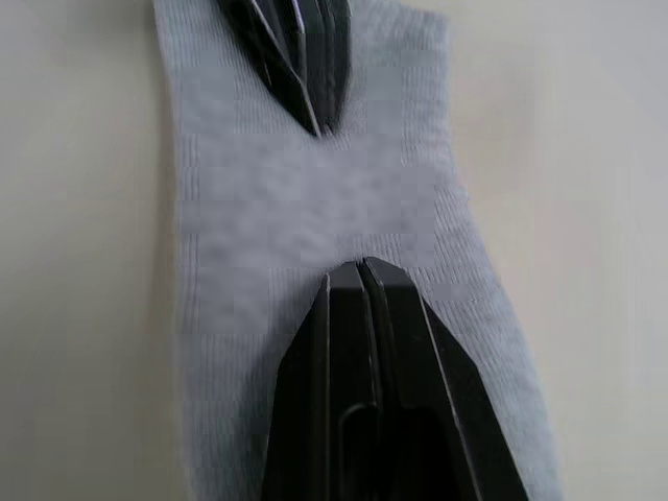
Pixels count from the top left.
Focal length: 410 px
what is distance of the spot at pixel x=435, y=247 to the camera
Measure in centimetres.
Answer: 10
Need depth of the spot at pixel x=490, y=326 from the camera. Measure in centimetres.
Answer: 9
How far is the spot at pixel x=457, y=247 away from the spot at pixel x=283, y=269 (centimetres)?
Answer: 4
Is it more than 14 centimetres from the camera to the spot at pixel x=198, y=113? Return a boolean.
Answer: false
